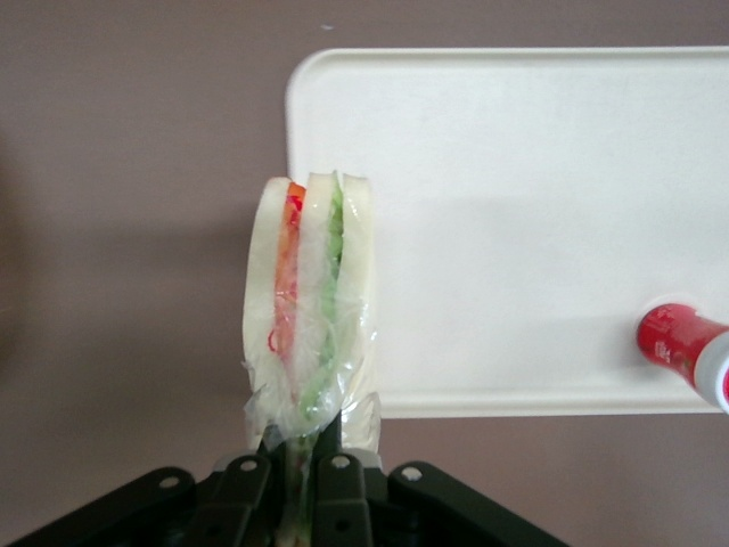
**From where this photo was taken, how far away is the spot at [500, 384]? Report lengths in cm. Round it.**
35 cm or so.

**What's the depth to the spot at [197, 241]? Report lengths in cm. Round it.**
About 33 cm.

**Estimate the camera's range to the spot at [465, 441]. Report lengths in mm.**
The camera is 367 mm from the spot at [465, 441].

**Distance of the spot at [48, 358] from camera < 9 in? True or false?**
False.

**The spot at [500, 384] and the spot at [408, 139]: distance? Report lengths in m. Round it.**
Just about 0.20 m.

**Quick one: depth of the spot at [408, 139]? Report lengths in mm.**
Its depth is about 311 mm.

